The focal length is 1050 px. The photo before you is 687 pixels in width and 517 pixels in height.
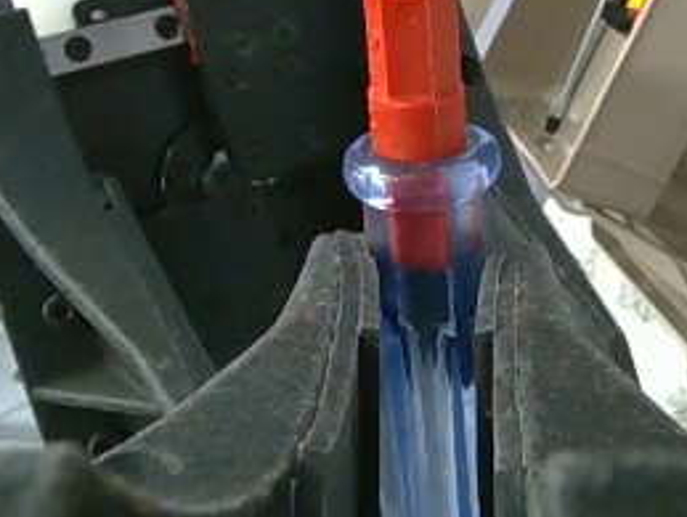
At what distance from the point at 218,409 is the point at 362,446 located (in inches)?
0.58

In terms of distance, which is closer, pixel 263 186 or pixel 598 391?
pixel 598 391

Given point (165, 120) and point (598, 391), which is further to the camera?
point (165, 120)

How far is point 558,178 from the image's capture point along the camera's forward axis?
0.40 m

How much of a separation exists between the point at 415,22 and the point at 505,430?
59 mm

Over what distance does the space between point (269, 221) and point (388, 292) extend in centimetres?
13.1

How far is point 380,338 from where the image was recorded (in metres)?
0.10

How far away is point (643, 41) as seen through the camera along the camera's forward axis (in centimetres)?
38.3

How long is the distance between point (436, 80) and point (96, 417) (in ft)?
0.44

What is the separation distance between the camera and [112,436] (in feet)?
0.77

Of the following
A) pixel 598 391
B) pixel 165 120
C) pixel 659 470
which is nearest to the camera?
pixel 659 470

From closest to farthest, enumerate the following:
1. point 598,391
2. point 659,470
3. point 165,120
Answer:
point 659,470, point 598,391, point 165,120

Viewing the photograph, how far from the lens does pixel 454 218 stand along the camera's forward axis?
0.13m

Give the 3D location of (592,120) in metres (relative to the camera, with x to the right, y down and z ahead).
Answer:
(0.096, -0.053, 0.392)

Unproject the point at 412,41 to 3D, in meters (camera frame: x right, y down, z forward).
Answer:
(0.008, -0.026, 0.124)

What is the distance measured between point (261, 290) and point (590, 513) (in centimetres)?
21.4

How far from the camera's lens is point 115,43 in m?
0.23

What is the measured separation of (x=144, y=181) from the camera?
0.786 feet

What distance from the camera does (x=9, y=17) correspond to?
0.695ft

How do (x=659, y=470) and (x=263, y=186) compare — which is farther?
(x=263, y=186)

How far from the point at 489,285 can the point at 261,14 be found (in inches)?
5.41

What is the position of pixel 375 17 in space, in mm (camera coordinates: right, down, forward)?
(4, -29, 125)

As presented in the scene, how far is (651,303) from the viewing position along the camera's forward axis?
40.7cm
